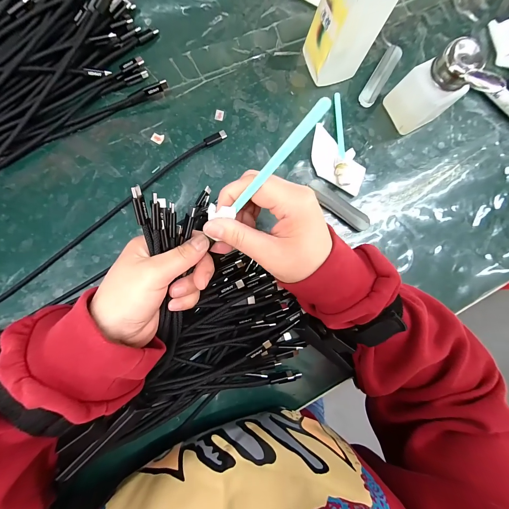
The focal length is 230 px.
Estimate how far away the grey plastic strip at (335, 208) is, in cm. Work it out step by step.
Opposite edges: (309, 183), (367, 228)
Real size ≈ 8.6 cm
Apparent size = √((367 - 309)² + (228 - 183)²) = 73 px
Distance from the camera = focal length · real size / apparent size = 230 · 8.6 / 73 = 27.1 cm
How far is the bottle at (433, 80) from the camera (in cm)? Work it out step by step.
Opposite edges: (389, 117), (481, 51)
Real size ≈ 12.2 cm
Apparent size = √((481 - 389)² + (117 - 51)²) = 113 px
Distance from the camera = focal length · real size / apparent size = 230 · 12.2 / 113 = 24.8 cm
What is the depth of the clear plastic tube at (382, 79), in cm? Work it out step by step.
Opposite edges: (398, 46), (362, 106)
Real size ≈ 8.7 cm
Apparent size = √((398 - 362)² + (106 - 46)²) = 70 px
Distance from the camera = focal length · real size / apparent size = 230 · 8.7 / 70 = 28.6 cm
